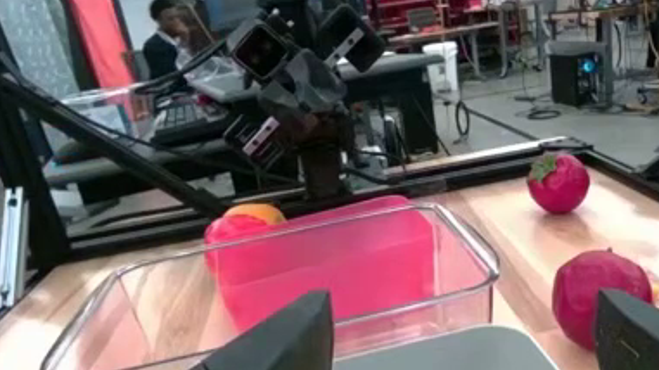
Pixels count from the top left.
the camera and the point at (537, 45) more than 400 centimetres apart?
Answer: yes
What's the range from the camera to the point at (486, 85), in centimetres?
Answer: Roughly 519.0 centimetres.
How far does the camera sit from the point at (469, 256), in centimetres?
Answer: Around 32.6 centimetres.
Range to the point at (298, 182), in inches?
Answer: About 33.6 inches from the camera.
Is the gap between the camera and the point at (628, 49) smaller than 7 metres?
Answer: yes
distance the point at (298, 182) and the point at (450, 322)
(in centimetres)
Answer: The distance is about 58.5 centimetres.
